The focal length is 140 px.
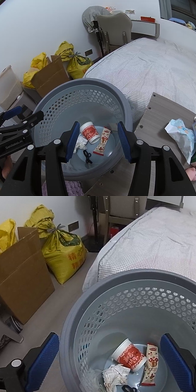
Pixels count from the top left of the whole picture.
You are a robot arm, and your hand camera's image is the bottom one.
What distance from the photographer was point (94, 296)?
219mm

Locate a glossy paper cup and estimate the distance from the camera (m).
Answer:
(130, 355), 0.328 m

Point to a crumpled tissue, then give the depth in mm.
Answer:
(114, 374), 315 mm

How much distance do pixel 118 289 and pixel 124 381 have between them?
0.789ft

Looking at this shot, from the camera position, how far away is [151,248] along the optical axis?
0.527 m

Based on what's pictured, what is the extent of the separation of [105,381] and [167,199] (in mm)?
1393

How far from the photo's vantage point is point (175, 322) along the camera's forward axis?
0.898 feet

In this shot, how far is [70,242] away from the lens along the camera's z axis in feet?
3.629

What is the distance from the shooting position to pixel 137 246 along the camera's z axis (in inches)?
21.09

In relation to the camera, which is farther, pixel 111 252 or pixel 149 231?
pixel 149 231

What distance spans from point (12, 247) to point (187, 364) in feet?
2.639

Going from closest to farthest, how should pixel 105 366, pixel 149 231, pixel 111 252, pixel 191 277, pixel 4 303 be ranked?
pixel 105 366, pixel 191 277, pixel 111 252, pixel 149 231, pixel 4 303

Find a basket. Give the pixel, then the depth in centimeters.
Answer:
(133,280), 24.6 centimeters

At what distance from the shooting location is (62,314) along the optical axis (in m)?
0.980

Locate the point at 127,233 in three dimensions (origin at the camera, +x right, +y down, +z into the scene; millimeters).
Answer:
(140, -302, 650)

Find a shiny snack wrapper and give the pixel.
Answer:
(150, 364)

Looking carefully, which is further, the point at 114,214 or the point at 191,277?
the point at 114,214

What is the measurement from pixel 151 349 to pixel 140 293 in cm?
19.3

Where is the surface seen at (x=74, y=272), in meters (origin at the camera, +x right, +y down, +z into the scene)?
(-0.207, -0.189, 1.237)

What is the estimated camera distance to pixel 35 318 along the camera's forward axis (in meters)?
0.964

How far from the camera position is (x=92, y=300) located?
0.220 meters
